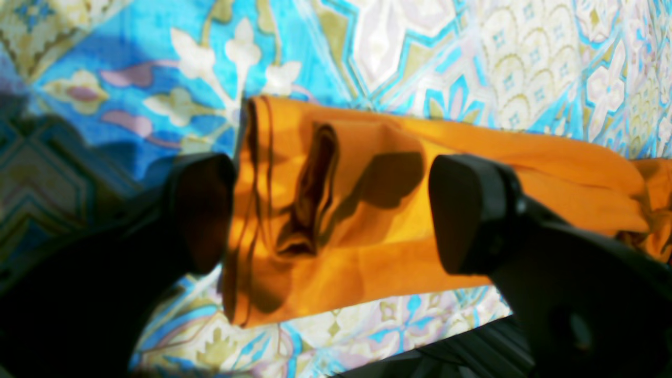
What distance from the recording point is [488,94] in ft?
0.569

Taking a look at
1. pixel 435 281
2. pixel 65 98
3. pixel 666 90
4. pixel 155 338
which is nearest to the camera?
pixel 65 98

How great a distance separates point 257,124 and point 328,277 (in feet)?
0.262

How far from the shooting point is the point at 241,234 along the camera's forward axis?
0.121 m

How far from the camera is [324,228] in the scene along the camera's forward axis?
12.6cm

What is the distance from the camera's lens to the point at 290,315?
0.435 feet

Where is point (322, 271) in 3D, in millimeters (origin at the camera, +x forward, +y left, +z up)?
(140, 9, -39)

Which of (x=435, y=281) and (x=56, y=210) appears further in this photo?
(x=435, y=281)

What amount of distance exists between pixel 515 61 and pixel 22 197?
0.238 m

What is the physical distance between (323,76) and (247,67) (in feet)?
0.103

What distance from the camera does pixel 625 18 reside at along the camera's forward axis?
0.209 m

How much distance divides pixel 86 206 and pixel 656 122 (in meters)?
0.473

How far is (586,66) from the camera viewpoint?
20.9cm

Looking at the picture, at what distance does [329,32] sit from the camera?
0.383 ft

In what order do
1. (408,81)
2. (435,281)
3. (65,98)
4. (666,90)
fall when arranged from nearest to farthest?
1. (65,98)
2. (408,81)
3. (435,281)
4. (666,90)

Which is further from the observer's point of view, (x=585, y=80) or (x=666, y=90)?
(x=666, y=90)

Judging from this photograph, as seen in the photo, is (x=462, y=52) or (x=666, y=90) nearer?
(x=462, y=52)

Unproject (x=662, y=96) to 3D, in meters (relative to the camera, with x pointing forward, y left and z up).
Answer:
(0.283, -0.327, 0.097)

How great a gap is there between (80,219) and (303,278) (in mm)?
86

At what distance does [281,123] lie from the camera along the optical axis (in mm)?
111

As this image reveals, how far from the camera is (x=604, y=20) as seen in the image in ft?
0.651

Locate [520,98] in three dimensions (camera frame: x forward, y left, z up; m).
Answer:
(0.189, -0.119, 0.062)

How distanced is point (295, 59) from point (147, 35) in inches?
1.96
